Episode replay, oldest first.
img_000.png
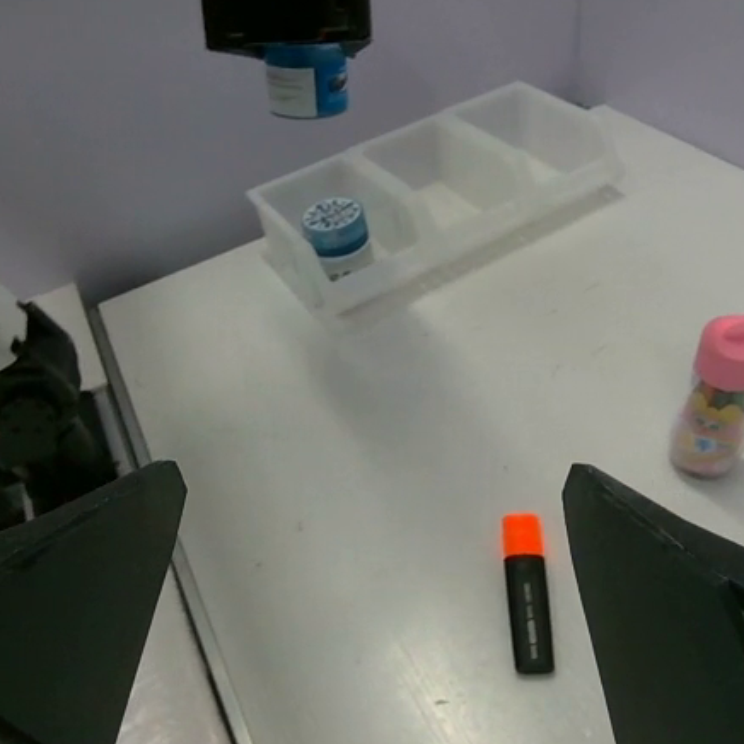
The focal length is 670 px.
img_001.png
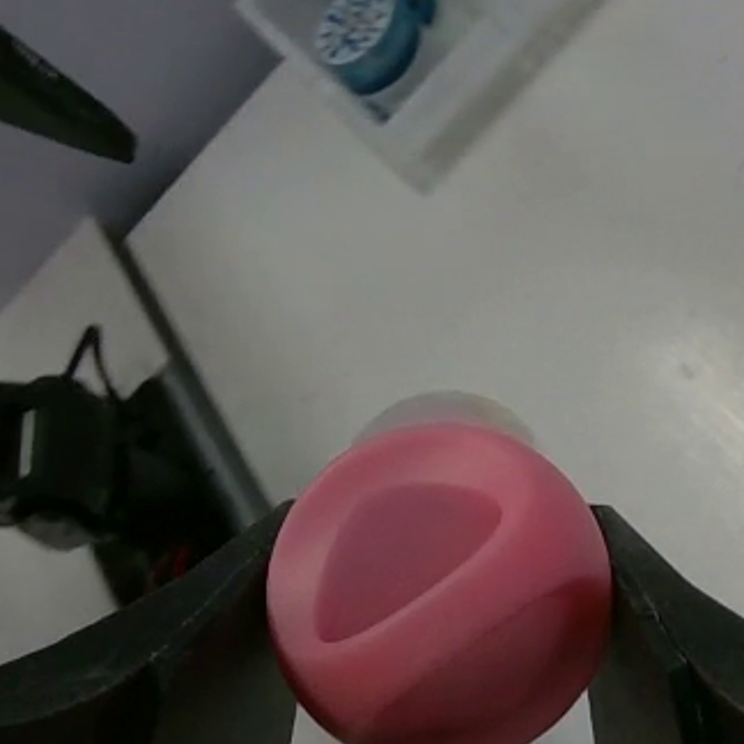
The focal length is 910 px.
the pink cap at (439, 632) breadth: 1.6 in
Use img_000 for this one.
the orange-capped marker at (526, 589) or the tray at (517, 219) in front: the orange-capped marker
